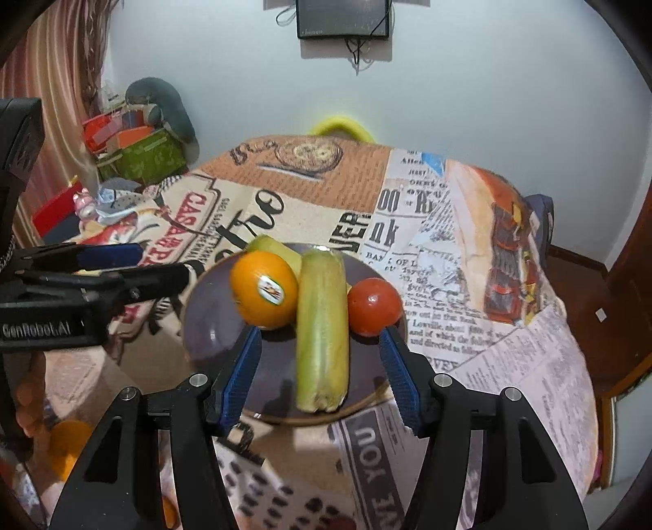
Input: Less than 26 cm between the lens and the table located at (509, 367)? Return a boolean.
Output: True
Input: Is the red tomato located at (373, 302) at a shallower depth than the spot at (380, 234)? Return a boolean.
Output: True
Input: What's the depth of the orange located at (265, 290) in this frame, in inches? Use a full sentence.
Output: In camera coordinates, the orange located at (265, 290) has a depth of 6.7 in.
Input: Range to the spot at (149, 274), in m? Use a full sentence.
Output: The estimated depth of the spot at (149, 274) from the camera is 0.109 m.
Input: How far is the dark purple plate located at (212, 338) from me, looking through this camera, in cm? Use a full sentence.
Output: Along the camera's viewing axis, the dark purple plate located at (212, 338) is 18.9 cm out.
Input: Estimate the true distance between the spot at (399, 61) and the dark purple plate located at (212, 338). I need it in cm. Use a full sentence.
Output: Between the spot at (399, 61) and the dark purple plate located at (212, 338), the distance is 119.9 cm.
